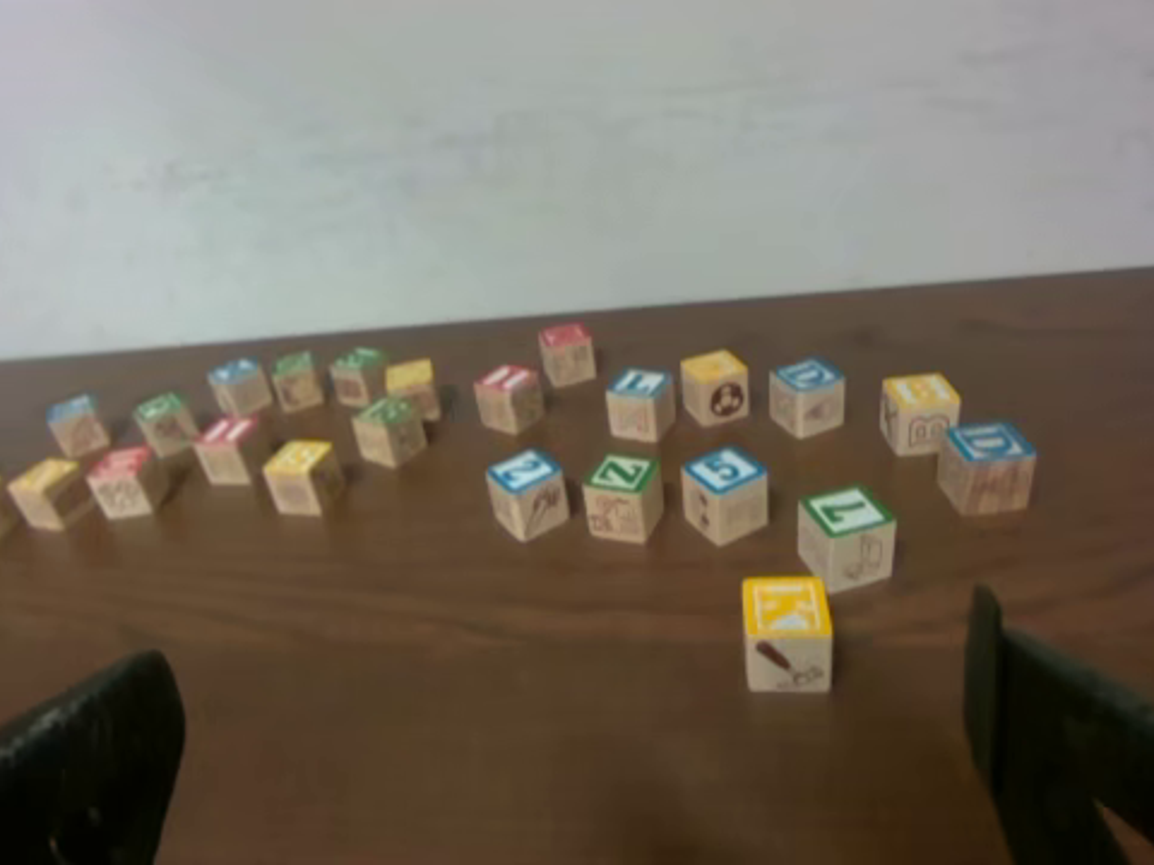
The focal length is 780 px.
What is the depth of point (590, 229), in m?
0.596
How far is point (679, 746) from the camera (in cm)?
28.0
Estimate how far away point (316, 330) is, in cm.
67.5
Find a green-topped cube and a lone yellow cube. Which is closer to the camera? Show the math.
Green-topped cube: pixel (847, 534), depth ≈ 31.8 cm
Lone yellow cube: pixel (787, 630), depth ≈ 28.0 cm
Compare the depths: 28.0 < 31.8
Closer to the camera: lone yellow cube
